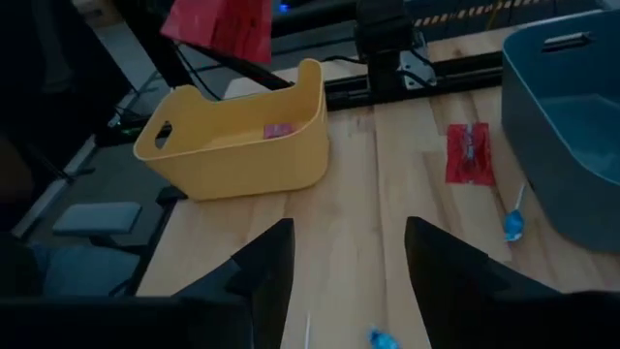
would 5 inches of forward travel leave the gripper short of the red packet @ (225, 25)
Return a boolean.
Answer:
False
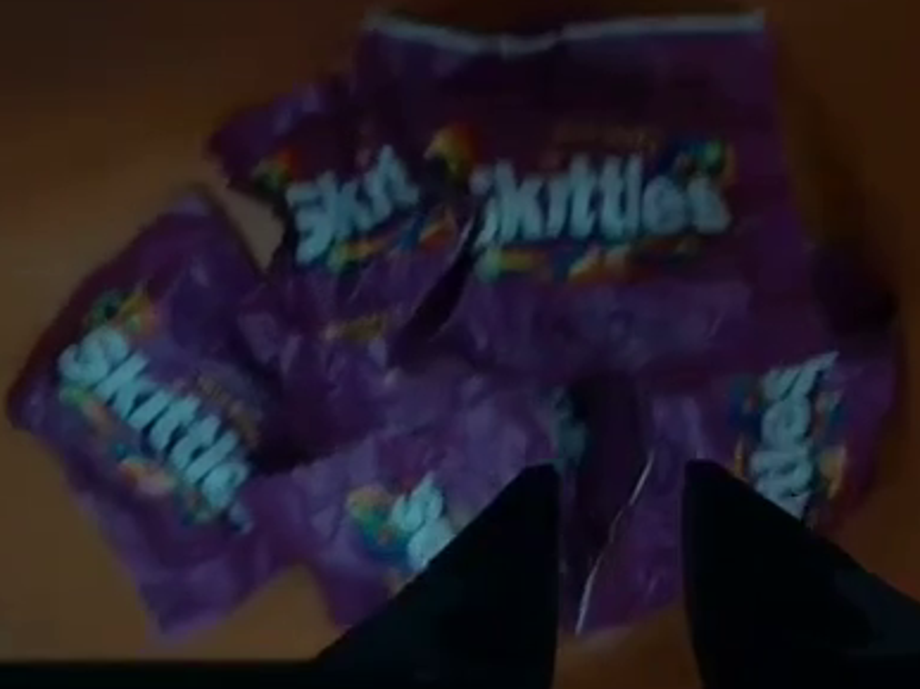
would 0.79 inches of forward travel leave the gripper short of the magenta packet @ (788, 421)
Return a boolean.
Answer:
True
